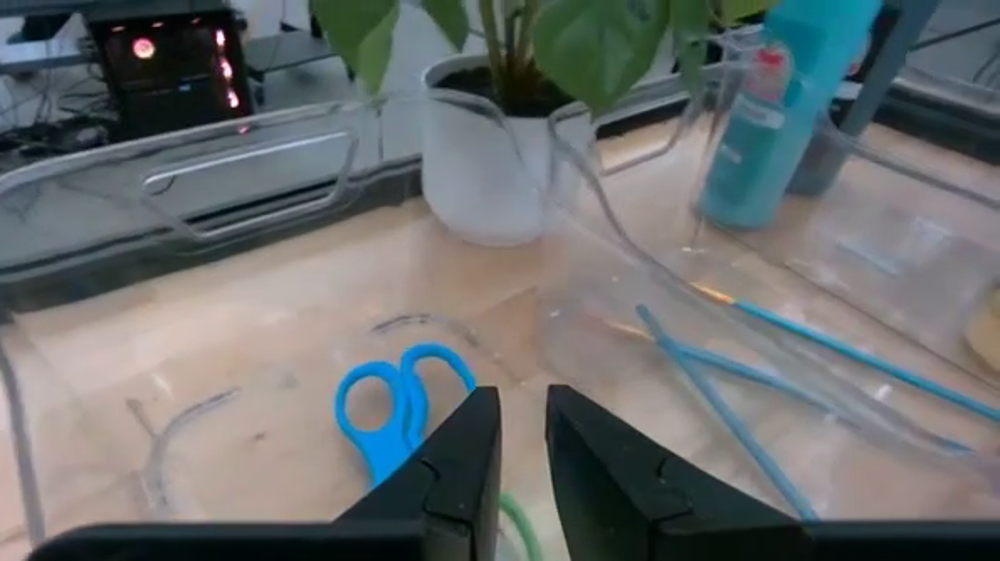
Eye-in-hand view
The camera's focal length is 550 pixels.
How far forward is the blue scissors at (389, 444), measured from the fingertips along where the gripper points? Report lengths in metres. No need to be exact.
Approximately 0.08 m.

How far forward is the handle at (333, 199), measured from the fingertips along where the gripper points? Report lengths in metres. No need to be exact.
Approximately 0.24 m.

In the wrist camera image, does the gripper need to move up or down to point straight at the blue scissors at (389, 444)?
Down.

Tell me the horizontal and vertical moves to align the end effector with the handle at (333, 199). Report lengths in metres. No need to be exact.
0.09 m left, then 0.00 m up.

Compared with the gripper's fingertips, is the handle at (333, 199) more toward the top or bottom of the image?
Top.

